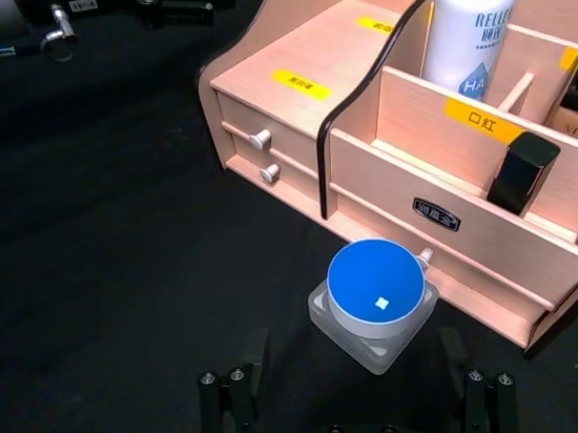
- What length does the small black tube at (521, 170) have? [centimetres] A rough figure will do.
- 4 cm
- I'd like to know the width of the small black tube at (521, 170). [centimetres] A rough figure will do.
- 2 cm
- What is the direct line distance between the blue lid at (377, 290) and the white bottle at (472, 21)? [centimetres] A rough figure will do.
- 16 cm
- Could you figure out which of the small black tube at (521, 170) and the blue lid at (377, 290) is farther away?
- The blue lid
